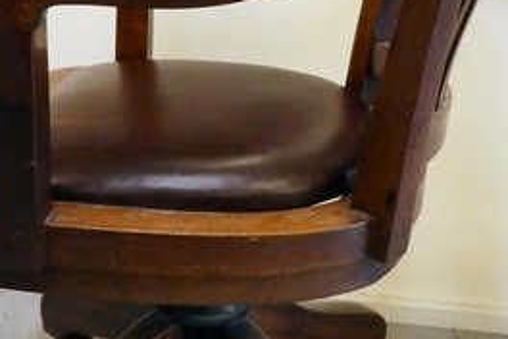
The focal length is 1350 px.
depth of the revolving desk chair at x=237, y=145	1.41 m.
